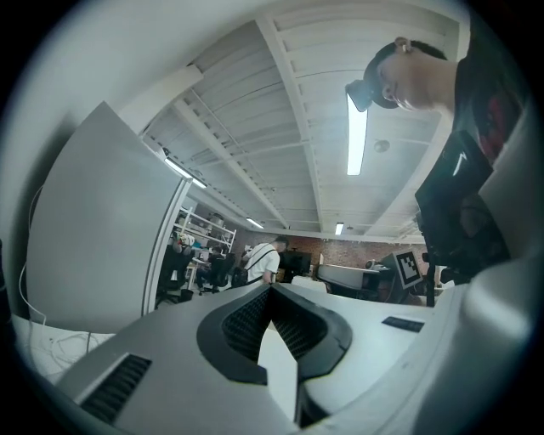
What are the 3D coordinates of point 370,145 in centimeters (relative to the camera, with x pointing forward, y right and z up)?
(147.6, 145.0, 104.4)

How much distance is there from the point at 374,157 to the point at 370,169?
28.8cm

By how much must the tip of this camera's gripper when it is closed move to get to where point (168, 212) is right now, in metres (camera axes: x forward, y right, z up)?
(0.413, -0.496, 0.072)

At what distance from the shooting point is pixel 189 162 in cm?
274.4

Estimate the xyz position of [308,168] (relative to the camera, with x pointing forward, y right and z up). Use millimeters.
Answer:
(2314, 702, 915)

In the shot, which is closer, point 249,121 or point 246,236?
point 249,121

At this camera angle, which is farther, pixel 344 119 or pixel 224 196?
pixel 224 196

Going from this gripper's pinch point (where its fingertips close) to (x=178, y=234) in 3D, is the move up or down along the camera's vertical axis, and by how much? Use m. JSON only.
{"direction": "down", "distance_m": 0.212}

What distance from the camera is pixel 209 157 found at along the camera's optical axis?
2.496 metres

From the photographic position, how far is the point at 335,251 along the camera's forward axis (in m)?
4.759

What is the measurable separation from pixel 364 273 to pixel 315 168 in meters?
2.144

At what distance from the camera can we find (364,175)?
6.724 ft

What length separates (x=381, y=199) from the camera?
98.39 inches

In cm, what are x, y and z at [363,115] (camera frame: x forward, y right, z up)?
(84.3, 84.1, 93.0)

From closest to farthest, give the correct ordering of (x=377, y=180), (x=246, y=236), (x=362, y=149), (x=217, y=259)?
(x=362, y=149) → (x=377, y=180) → (x=217, y=259) → (x=246, y=236)

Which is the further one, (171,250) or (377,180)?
(377,180)

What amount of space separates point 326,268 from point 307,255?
181.54 inches

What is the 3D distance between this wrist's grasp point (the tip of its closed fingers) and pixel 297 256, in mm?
4759

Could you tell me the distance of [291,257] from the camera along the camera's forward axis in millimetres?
4632

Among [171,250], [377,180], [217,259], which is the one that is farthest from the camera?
[217,259]

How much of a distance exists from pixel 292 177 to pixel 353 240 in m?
3.901

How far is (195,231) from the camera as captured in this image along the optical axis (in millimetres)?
3309

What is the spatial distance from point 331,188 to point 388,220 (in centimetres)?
251.2

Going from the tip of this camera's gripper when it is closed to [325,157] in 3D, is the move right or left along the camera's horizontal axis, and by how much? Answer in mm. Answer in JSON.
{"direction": "right", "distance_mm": 893}

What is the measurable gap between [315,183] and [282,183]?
850 millimetres

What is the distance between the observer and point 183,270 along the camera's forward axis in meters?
1.771

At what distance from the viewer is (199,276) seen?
3004mm
